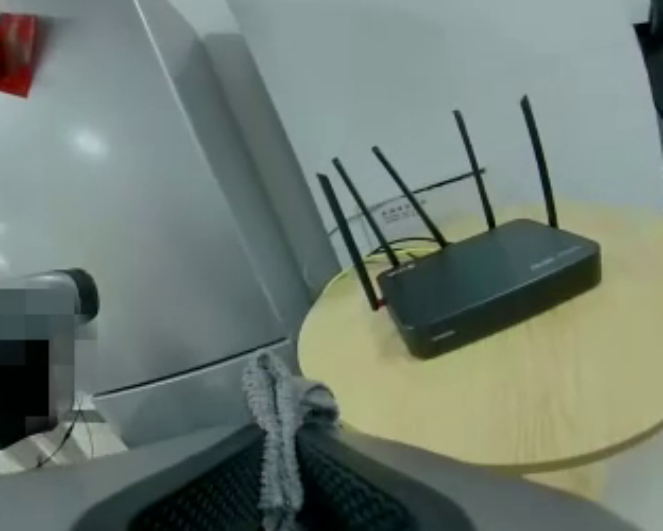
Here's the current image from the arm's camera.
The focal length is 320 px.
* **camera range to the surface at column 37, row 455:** 31 inches
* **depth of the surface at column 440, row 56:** 24 inches
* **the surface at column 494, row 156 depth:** 27 inches
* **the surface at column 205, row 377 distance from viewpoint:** 22 inches
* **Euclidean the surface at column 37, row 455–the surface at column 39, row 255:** 37 inches
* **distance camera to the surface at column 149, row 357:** 22 inches
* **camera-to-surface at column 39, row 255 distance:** 18 inches
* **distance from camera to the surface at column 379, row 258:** 24 inches
